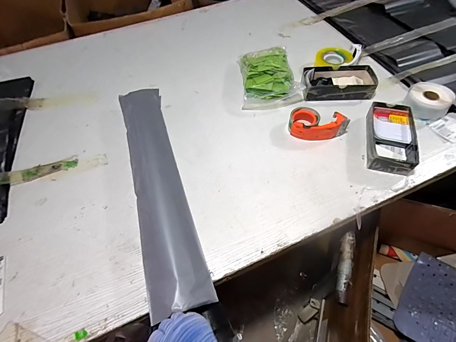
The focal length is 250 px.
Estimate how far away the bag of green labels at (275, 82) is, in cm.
87.3
